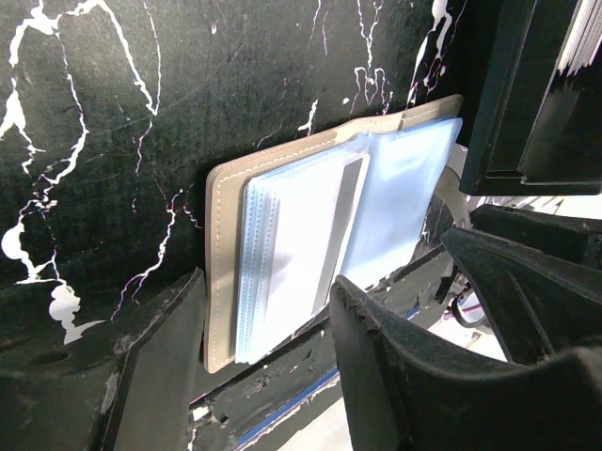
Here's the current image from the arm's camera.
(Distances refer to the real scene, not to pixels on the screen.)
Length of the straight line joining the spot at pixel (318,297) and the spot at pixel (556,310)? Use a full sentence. Going straight from the spot at pixel (318,297) to the spot at pixel (556,310) covers 102 mm.
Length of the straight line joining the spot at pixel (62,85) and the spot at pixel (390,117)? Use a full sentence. Going straight from the spot at pixel (62,85) to the spot at pixel (390,117) covers 135 mm.
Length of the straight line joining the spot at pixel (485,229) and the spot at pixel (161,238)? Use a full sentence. Going straight from the spot at pixel (485,229) to the spot at pixel (161,238) covers 175 mm.
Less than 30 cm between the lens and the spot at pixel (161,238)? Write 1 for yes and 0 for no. 1
